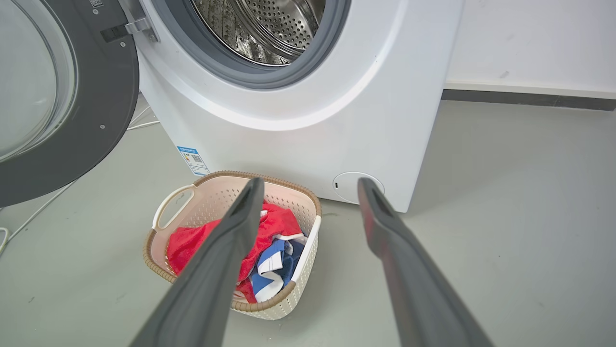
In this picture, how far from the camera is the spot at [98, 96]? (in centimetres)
It's 40.9 centimetres away.

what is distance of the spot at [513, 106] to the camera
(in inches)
Approximately 32.6 inches.

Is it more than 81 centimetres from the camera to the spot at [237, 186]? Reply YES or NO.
NO

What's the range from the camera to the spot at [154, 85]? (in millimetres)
I'd say 506 millimetres.

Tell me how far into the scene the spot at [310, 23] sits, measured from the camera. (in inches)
26.8 inches.

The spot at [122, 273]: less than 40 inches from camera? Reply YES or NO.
YES

